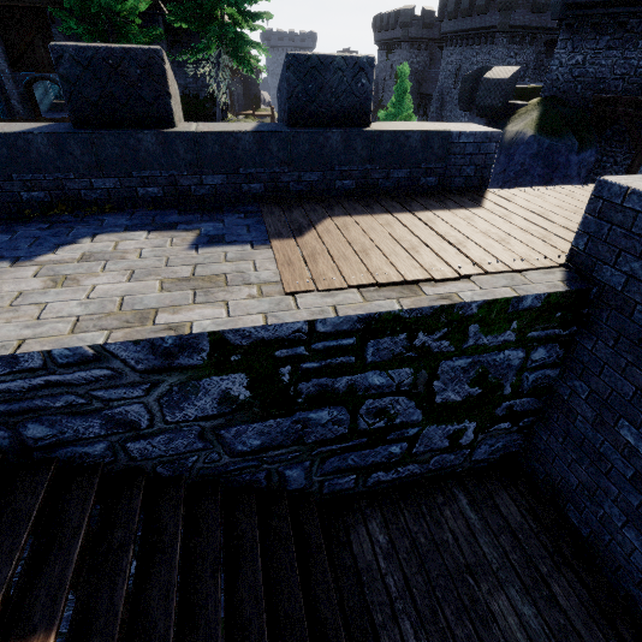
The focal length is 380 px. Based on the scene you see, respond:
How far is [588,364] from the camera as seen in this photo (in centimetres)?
419

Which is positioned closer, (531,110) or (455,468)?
(455,468)

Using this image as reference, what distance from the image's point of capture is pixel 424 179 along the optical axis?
6552 millimetres

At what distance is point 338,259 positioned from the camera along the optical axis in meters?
4.34

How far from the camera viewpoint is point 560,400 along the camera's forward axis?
15.2ft

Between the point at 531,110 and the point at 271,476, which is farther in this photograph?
the point at 531,110

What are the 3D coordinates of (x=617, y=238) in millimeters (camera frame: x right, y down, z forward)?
(2899, -811, 3663)

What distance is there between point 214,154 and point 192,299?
3.00 m

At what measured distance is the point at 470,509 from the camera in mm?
4950

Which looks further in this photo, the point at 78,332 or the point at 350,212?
the point at 350,212

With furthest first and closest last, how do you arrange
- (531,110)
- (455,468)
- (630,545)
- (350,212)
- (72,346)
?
1. (531,110)
2. (350,212)
3. (455,468)
4. (630,545)
5. (72,346)

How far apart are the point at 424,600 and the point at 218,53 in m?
24.4

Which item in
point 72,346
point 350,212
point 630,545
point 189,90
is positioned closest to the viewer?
point 72,346

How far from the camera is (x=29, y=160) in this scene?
5183 millimetres

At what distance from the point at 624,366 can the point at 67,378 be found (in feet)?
16.7

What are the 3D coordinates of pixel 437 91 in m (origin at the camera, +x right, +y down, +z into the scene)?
(12.36, -24.46, 39.77)

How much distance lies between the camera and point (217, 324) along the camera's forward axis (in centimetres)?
331

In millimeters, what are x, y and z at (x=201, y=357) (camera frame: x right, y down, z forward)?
(-1022, 307, 3332)

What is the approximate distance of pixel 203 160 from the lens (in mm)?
5632

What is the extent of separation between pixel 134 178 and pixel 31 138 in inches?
48.9

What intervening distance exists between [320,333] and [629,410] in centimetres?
319

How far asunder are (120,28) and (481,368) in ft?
75.1

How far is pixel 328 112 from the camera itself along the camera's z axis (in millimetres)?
5875
